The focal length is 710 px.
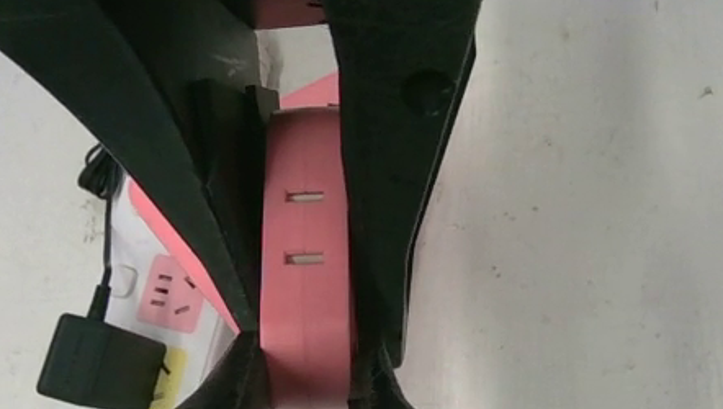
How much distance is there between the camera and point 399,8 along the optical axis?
0.092 m

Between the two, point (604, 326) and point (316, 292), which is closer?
point (316, 292)

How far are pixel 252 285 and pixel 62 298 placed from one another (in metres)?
0.283

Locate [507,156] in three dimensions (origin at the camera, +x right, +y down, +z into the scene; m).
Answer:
(0.069, -0.022, 0.338)

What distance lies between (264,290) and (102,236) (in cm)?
28.9

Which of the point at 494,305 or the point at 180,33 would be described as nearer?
the point at 180,33

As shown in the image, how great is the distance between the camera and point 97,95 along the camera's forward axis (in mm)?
107

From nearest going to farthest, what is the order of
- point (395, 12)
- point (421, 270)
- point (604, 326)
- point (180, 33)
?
point (395, 12), point (180, 33), point (604, 326), point (421, 270)

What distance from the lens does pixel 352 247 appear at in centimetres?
13.7

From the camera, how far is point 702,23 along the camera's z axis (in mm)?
333

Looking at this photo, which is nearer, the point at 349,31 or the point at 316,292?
the point at 349,31

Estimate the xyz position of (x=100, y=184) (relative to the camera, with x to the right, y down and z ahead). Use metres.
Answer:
(-0.145, -0.011, 0.393)

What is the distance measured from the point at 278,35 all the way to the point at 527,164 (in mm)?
155

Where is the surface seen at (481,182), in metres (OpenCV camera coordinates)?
(0.056, -0.010, 0.338)

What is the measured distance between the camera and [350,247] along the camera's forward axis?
0.442ft

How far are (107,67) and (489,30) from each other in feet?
0.942

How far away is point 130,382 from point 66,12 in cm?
23.9

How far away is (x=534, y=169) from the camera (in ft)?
1.091

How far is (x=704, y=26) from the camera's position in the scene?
33.2cm

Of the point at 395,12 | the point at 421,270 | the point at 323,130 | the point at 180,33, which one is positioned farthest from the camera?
the point at 421,270

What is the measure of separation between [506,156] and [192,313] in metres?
0.165

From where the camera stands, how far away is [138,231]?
1.246 feet

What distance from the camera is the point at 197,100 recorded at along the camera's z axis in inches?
4.78
